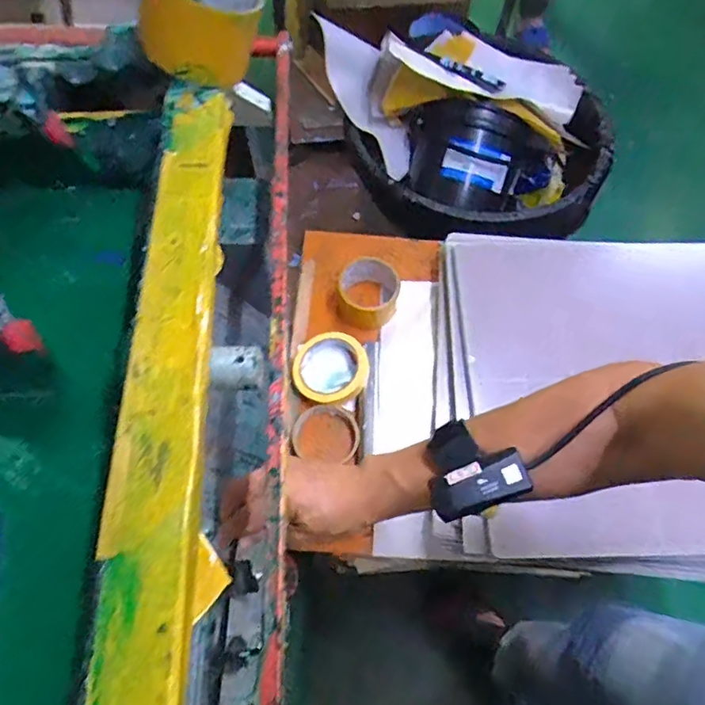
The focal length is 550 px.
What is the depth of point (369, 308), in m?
0.76
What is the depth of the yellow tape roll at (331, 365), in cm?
74.2
